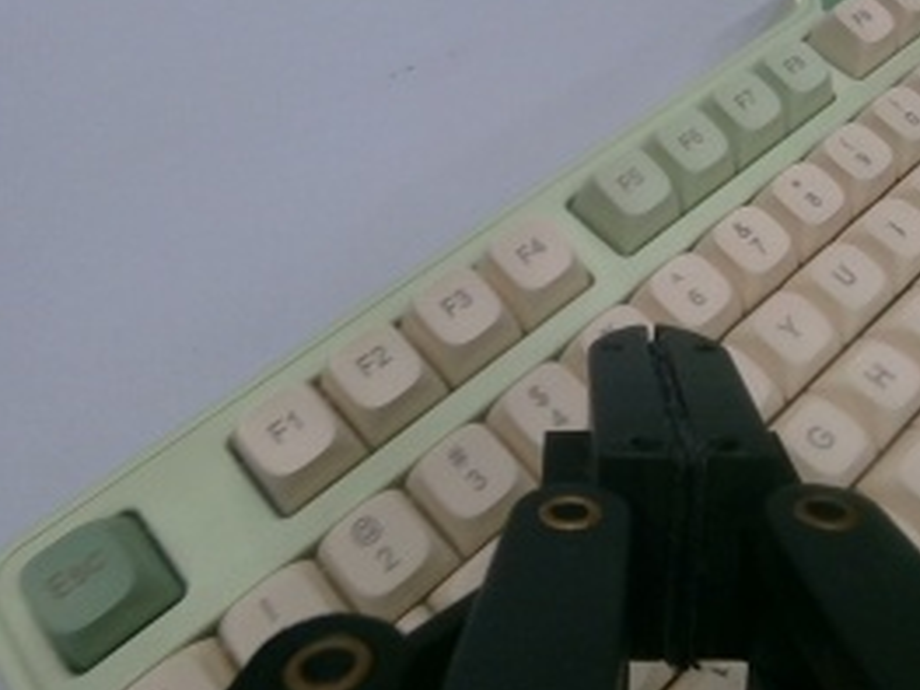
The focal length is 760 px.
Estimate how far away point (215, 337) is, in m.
0.188
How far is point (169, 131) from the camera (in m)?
0.228
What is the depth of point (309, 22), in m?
0.257
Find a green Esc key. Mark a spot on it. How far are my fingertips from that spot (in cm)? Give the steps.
Where the fingertips would meet: pixel (635, 398), depth ~ 11.4 cm
Green Esc key: pixel (99, 583), depth ~ 11.8 cm
Ahead = object depth - fingertip depth = 11.8 - 11.4 = 0.4 cm
Right of the fingertips ~ -8.3 cm
Down from the fingertips ~ 2.9 cm
Straight-line distance = sqrt(ahead**2 + right**2 + down**2) = sqrt(0.4**2 + (-8.3)**2 + 2.9**2) = 8.8 cm
